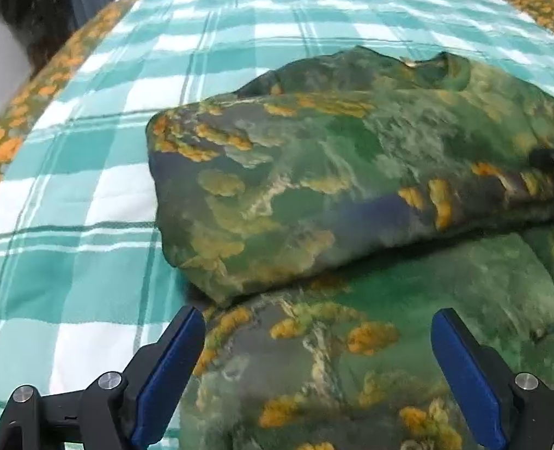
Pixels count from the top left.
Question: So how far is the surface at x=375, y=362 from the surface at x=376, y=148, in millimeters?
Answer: Looks like 151 mm.

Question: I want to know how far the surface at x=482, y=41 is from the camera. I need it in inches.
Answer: 22.0 in from the camera.

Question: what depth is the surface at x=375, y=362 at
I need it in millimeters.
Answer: Close to 168 mm.

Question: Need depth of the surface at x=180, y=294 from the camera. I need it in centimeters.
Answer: Depth: 23.7 cm.

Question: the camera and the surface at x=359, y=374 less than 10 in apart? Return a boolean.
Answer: true

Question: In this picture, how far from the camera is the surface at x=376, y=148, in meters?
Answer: Roughly 0.238 m from the viewpoint.

